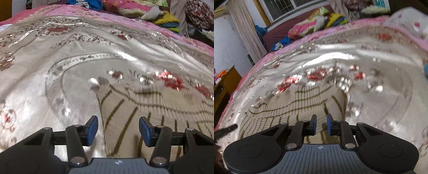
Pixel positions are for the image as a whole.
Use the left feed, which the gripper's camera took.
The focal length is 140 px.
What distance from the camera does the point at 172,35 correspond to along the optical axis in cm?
85.5

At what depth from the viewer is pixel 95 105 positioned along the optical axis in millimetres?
237

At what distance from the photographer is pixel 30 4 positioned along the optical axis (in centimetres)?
161.6

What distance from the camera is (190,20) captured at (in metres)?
1.531

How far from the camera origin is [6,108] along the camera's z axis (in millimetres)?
185

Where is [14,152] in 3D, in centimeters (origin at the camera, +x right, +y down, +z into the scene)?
(-5.2, 3.6, 5.7)

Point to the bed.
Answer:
(24, 73)

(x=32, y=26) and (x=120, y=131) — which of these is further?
(x=32, y=26)

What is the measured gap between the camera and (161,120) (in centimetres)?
22.9

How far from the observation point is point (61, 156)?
0.152m

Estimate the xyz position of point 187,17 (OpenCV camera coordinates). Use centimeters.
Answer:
(112.1, -99.0, 154.1)

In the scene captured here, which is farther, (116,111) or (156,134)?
(116,111)

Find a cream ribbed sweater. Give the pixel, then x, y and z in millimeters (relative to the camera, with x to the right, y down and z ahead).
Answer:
(164, 106), at (114, 41, 262)

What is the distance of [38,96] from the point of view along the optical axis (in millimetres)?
221

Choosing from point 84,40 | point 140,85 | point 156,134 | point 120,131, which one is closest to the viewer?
point 156,134

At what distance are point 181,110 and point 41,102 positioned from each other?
274 millimetres

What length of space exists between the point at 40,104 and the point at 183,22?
207.4 cm

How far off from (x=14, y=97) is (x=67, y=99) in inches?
3.93

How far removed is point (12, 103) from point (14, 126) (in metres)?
0.047
